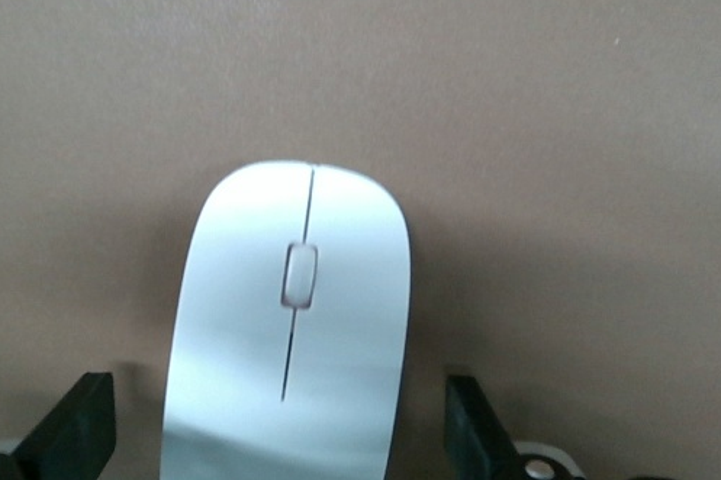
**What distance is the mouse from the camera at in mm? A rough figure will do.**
139 mm

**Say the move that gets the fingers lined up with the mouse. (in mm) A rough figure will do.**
Right 3 mm, then up 15 mm

